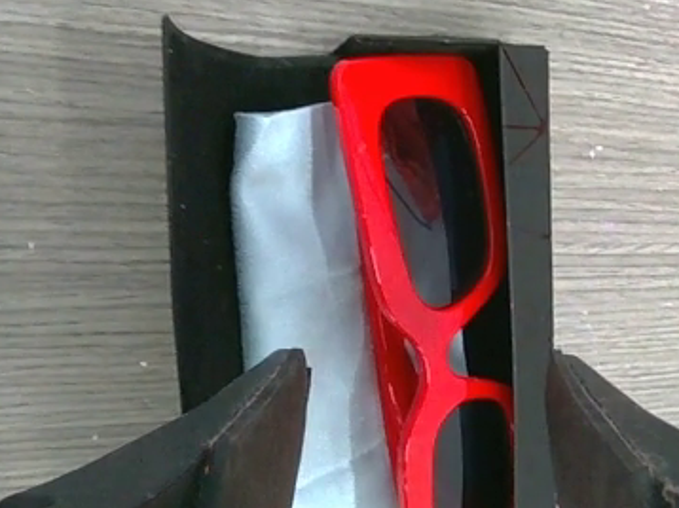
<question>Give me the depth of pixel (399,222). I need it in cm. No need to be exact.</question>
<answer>17 cm</answer>
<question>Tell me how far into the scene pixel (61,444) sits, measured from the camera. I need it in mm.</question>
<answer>187 mm</answer>
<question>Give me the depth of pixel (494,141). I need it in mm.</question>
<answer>180 mm</answer>
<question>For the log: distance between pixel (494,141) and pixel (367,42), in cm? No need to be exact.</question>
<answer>4 cm</answer>
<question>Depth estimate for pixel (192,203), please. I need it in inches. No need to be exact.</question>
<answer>6 in</answer>
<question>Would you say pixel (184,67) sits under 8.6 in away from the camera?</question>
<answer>Yes</answer>
